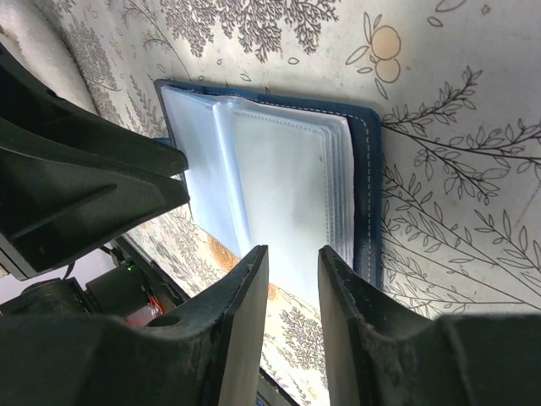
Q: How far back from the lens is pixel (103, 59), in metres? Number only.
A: 0.286
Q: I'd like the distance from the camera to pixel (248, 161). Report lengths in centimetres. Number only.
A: 17.2
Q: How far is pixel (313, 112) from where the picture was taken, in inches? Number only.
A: 5.3
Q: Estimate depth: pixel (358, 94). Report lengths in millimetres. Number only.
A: 122
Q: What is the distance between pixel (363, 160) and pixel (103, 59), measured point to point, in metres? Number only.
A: 0.245
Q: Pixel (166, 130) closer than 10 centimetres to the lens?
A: No.
